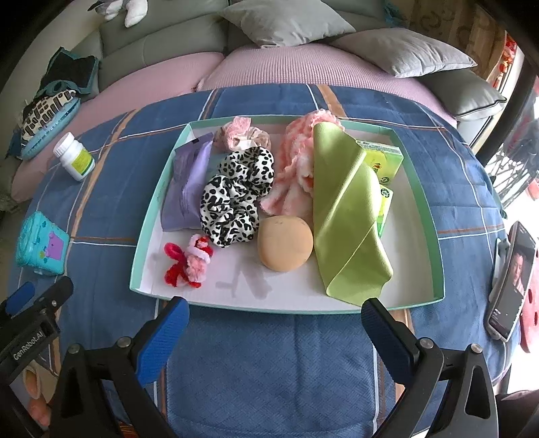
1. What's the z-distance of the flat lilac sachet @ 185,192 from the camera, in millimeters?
179 millimeters
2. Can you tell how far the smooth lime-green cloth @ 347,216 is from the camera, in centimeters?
16.4 centimeters
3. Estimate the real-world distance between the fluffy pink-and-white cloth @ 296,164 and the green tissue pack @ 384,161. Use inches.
3.7 inches
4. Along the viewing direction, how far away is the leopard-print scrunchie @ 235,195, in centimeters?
17.9 centimeters
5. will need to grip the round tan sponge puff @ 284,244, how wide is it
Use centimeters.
4.7 centimeters
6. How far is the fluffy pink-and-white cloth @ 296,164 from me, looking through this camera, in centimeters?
18.5 centimeters
